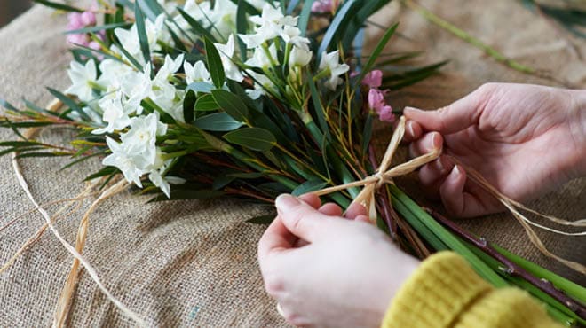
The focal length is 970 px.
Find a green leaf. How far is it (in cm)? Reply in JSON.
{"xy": [98, 28], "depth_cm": 72.3}
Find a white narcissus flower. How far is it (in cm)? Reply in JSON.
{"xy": [135, 42], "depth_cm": 69.4}
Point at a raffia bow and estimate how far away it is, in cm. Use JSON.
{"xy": [471, 175], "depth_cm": 69.9}
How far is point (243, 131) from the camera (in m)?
0.631
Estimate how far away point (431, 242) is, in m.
0.647
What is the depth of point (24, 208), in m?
0.681
